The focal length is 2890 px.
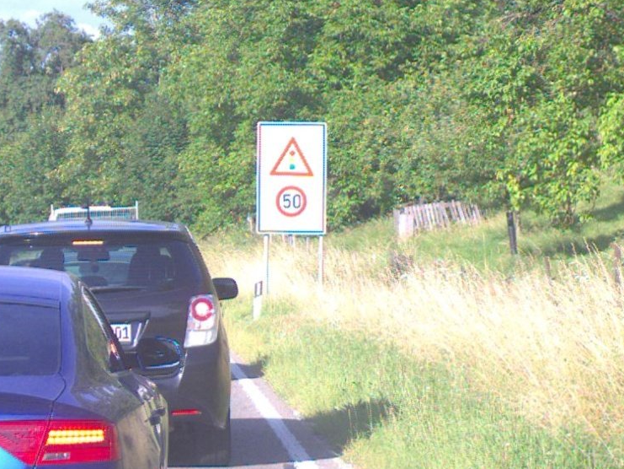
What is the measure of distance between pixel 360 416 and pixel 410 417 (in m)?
1.53

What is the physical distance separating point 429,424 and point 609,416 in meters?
2.96

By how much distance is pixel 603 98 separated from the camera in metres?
31.6

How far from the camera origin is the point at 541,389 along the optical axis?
19443 mm

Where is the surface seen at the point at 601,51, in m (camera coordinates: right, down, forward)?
(2.96, -1.85, 29.66)

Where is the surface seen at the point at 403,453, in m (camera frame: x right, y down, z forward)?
(0.59, 1.40, 18.64)

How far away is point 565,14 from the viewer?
103ft

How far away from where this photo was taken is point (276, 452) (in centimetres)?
2003

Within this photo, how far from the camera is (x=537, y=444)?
1618cm

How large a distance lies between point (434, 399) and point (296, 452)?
6.99 feet

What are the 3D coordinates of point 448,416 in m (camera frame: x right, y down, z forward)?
(0.96, 1.27, 20.34)

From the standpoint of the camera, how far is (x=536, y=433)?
16286mm

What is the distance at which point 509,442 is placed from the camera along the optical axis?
16525 millimetres

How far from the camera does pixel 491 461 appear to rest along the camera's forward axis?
16397mm

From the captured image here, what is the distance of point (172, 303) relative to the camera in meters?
18.0
